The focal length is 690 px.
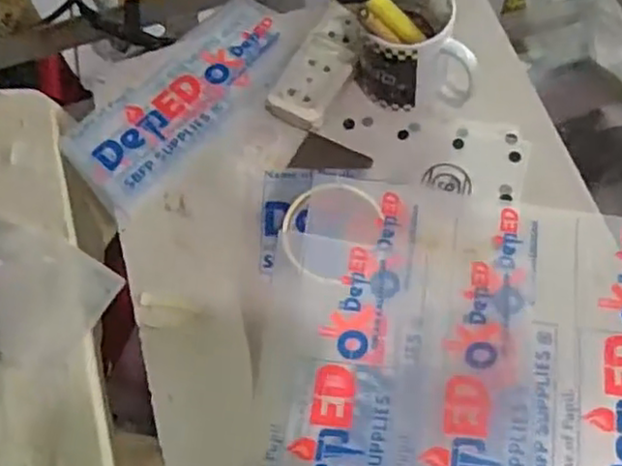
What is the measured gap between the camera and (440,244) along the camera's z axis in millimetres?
572

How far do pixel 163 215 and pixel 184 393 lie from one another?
162mm

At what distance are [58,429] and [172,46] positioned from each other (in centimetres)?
37.8

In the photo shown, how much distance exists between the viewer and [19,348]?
1.901 ft

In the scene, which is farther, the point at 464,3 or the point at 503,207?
the point at 464,3

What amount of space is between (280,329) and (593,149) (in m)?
0.752

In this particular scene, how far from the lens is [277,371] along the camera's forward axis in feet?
1.812

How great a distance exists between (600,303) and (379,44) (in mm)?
276

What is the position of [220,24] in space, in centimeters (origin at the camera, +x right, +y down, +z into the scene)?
(-9.3, -21.3, 70.3)

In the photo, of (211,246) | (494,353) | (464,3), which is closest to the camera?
(494,353)

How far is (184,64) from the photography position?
68.5 cm

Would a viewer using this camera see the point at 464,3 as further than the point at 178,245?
Yes

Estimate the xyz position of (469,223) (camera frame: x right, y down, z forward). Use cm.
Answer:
(13.5, -0.8, 57.9)

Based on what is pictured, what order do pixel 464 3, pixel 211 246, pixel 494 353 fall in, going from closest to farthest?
1. pixel 494 353
2. pixel 211 246
3. pixel 464 3

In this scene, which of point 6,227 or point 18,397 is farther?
point 6,227

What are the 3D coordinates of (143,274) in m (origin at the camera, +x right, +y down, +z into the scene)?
(-0.145, 0.036, 0.599)

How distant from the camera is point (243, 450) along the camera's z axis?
533mm

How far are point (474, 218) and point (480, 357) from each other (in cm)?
12.0

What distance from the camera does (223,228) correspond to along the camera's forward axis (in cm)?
60.6

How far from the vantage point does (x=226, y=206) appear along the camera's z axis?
2.020 ft

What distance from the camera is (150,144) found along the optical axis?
65.1cm

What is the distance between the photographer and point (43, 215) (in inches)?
24.63

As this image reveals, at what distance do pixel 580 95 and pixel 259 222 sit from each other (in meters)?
0.774
